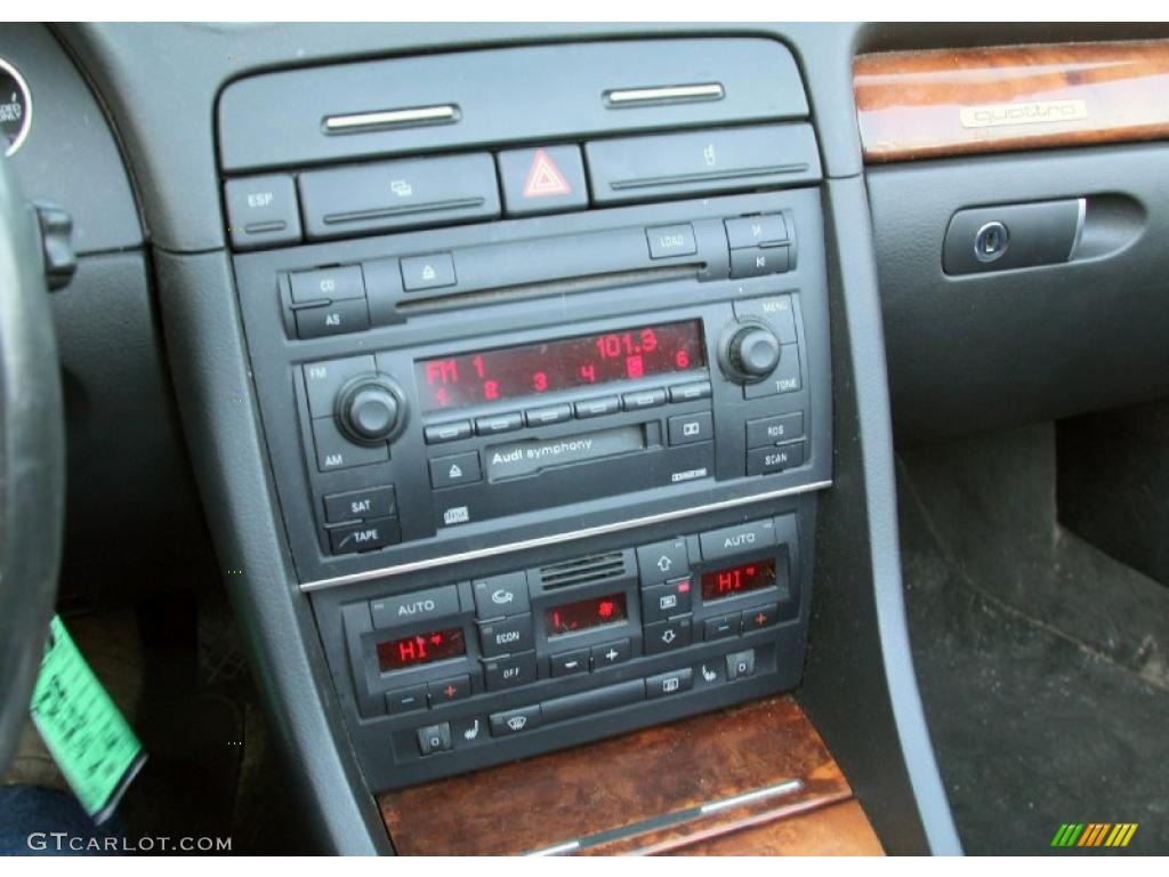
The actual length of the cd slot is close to 119 mm.
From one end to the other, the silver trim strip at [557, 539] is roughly 211 mm.
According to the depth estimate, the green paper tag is 739 mm from the camera.
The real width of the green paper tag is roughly 32 mm.
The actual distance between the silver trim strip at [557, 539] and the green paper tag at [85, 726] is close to 205 mm.
